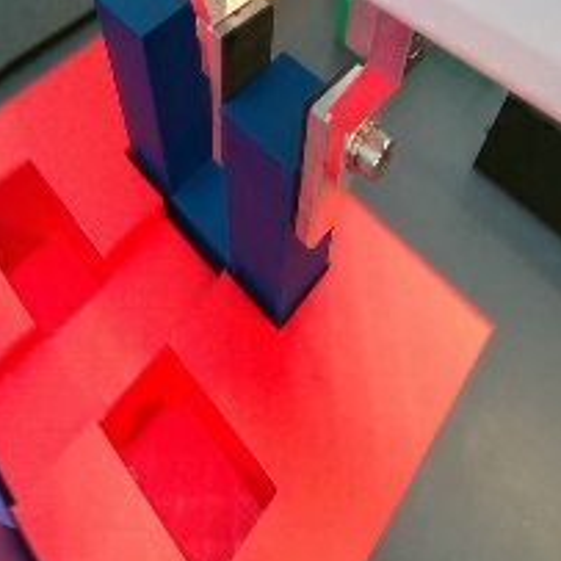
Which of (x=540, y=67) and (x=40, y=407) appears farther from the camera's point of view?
(x=40, y=407)

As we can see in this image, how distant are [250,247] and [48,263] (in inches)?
5.09

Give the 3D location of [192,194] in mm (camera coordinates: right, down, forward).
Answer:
(-42, -30, 202)

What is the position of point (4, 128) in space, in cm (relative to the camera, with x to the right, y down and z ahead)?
(-13.9, -5.7, 20.5)

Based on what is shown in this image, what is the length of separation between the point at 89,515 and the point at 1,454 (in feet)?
0.144

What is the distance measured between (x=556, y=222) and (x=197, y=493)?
0.242m

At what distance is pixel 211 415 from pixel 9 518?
0.077m

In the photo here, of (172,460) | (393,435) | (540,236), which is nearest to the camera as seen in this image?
(393,435)

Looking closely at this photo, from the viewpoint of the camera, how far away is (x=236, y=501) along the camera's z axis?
0.624ft

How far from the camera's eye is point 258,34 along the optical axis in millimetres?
135

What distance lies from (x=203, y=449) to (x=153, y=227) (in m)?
0.080

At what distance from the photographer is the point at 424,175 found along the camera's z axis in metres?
0.290

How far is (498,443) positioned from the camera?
0.223 m

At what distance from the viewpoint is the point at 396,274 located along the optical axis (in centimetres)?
19.2

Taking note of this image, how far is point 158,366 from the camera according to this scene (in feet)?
0.603

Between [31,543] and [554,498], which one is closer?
[31,543]

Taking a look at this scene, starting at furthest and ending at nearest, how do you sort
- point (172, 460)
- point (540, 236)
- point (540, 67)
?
point (540, 236), point (172, 460), point (540, 67)

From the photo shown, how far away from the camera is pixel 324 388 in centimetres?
16.9

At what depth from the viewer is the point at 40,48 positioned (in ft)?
1.018

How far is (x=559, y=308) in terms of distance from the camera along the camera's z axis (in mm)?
258

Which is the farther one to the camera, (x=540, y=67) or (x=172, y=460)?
(x=172, y=460)

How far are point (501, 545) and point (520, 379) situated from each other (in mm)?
67

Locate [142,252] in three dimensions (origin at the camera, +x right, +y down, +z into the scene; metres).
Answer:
(-0.064, -0.010, 0.196)
